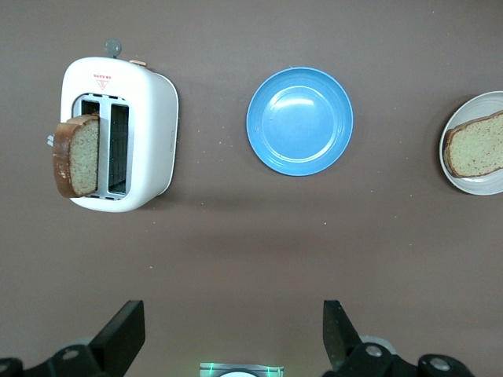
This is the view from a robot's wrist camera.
Input: In the left-right direction, how far is the bread slice at (75,141) from the fingers?
Output: Left by 21.3cm
Input: In the left-right direction, how far is the toaster at (135,100) from the fingers?
Output: Left by 15.6cm
Input: For the bread slice at (75,141), give the up-or-down offset from the gripper's boresight in the wrist image.
Output: Up by 10.6cm
Input: Would the toaster at (135,100) remain out ahead of the end effector after it moves 20cm forward? True or false?
Output: True
